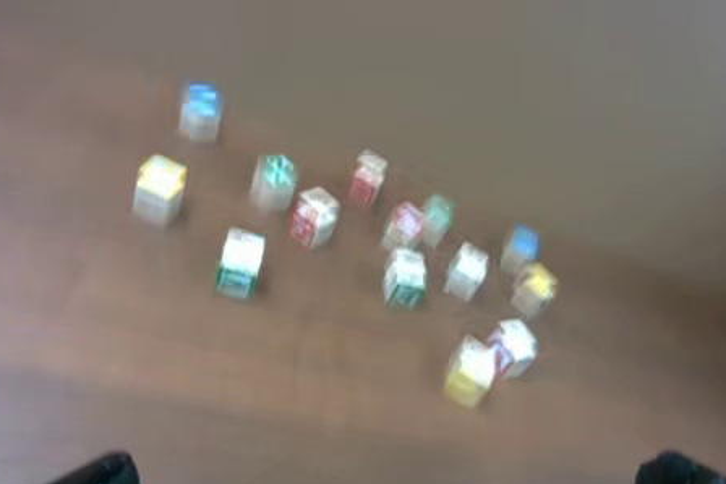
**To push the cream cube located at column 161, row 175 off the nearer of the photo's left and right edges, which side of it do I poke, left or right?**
right

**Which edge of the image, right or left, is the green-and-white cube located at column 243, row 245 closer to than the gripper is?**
left

